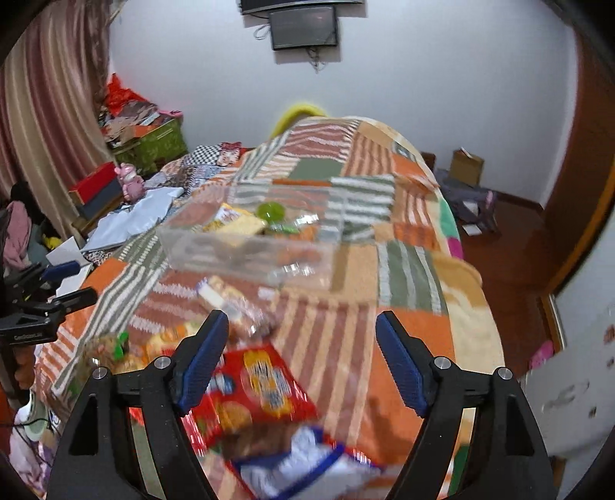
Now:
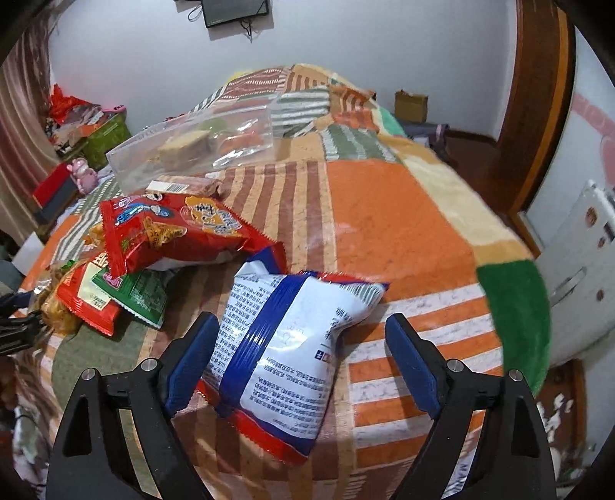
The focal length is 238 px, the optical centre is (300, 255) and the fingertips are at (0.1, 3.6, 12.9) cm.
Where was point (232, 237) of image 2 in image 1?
[284, 413]
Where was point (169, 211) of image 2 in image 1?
[232, 381]
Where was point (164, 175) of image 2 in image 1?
[218, 278]
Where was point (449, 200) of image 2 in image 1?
[474, 362]
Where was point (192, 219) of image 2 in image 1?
[251, 390]
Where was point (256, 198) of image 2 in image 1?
[306, 344]
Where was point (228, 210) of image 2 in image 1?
[280, 363]
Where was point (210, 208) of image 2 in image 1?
[266, 368]
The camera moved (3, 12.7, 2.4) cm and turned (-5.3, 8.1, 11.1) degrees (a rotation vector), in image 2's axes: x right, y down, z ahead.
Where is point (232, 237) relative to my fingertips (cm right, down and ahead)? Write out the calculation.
Same point in image 1: (284, 413)
Lens distortion: too large to triangulate
Estimated depth ~ 15.3 cm
Right of the camera = (x - centre x) * depth / focal length = (232 - 300) * 15.3 / 238 = -4.4 cm
Down from the camera = (y - centre y) * depth / focal length = (237 - 255) * 15.3 / 238 = -1.2 cm
Offset = (right, down, depth) - fingertips = (-4.4, -1.2, 15.3) - (0.1, 3.6, 12.9) = (-4.5, -4.8, 2.4) cm
Is that point where the fingertips would close? no
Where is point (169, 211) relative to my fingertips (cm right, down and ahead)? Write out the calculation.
Same point in image 1: (232, 381)
Lens distortion: too large to triangulate
Estimated depth ~ 14.3 cm
Right of the camera ~ -9.0 cm
Down from the camera ~ -3.0 cm
Offset = (right, down, depth) - fingertips = (-9.0, -3.0, 14.3) - (0.1, 3.6, 12.9) = (-9.1, -6.6, 1.4) cm
Is that point where the fingertips would close? no
